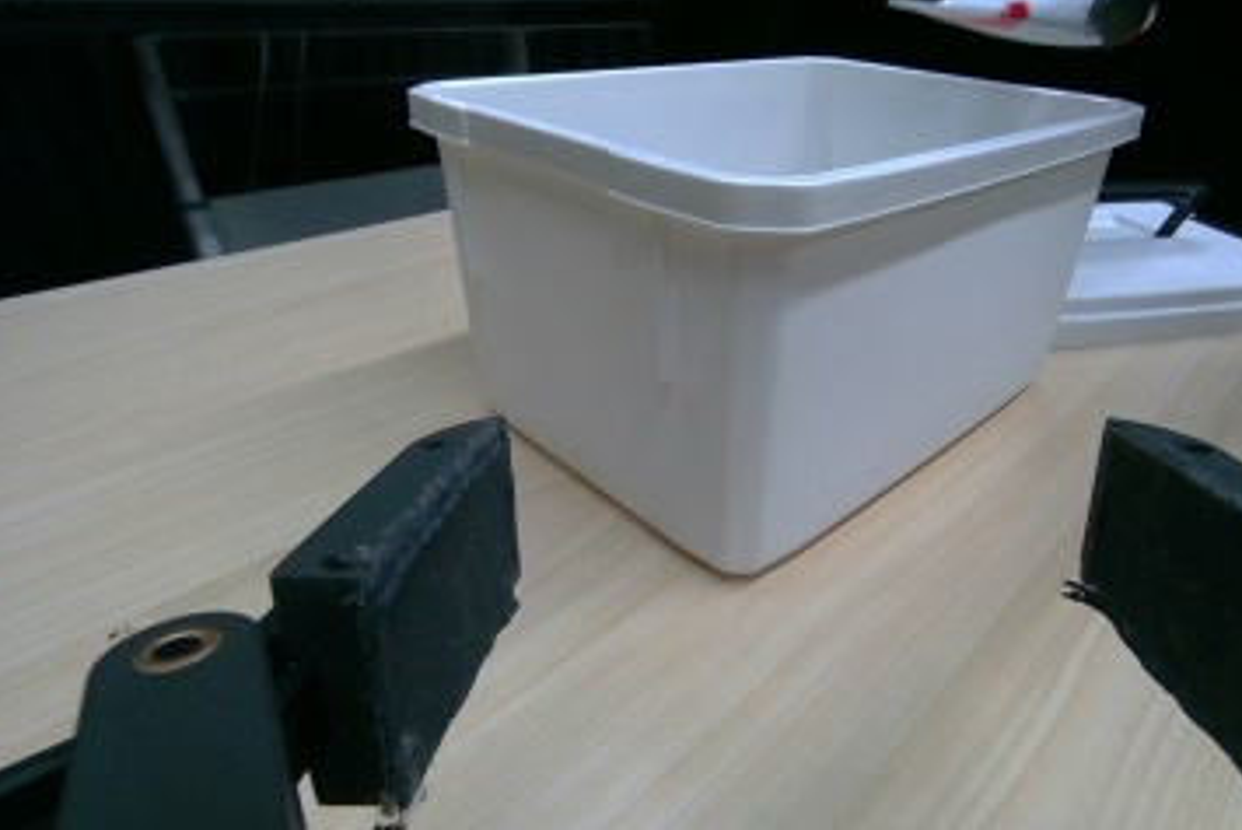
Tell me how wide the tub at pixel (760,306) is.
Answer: 25.2 centimeters
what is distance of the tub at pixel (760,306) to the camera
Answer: 19.7 centimeters
